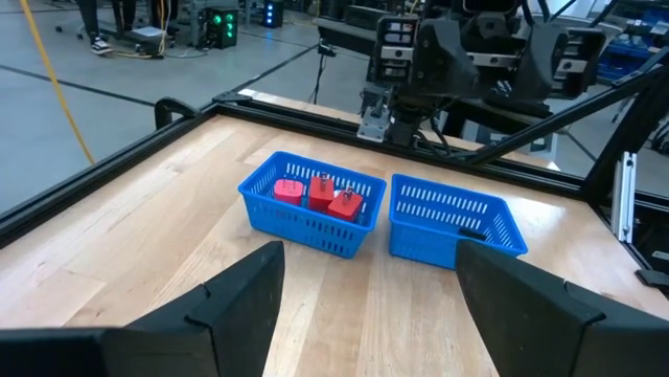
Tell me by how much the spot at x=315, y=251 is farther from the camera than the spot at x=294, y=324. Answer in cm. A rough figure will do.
The spot at x=315, y=251 is farther from the camera than the spot at x=294, y=324 by 8 centimeters.
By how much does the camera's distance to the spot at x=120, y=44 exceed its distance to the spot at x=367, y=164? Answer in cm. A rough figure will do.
Along the optical axis, the spot at x=120, y=44 is offset behind the spot at x=367, y=164 by 316 centimeters.
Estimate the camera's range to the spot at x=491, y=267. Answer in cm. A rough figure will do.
Relative to the camera, the spot at x=491, y=267 sits at a depth of 9 centimeters.
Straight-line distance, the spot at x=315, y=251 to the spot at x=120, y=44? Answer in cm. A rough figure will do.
Measured point to point, the spot at x=315, y=251 and the spot at x=120, y=44 are 448 centimeters apart.
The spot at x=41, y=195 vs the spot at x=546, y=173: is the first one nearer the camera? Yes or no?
Yes
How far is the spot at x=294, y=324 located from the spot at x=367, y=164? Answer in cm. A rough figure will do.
distance from the spot at x=294, y=324 to the spot at x=367, y=164 is roughly 34 centimeters
